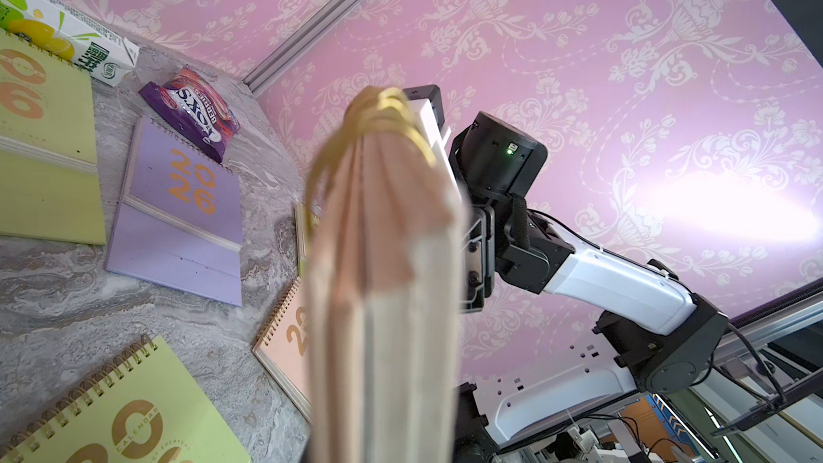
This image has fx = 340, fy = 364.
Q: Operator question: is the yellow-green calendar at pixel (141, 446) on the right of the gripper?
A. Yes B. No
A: B
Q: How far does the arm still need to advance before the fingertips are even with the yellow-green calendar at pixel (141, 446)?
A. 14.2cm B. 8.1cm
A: B
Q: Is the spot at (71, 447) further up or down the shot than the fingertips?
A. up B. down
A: B
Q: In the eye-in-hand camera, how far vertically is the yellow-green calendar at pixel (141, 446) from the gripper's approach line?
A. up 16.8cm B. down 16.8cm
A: B
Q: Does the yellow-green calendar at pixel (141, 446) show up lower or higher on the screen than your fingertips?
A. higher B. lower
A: B
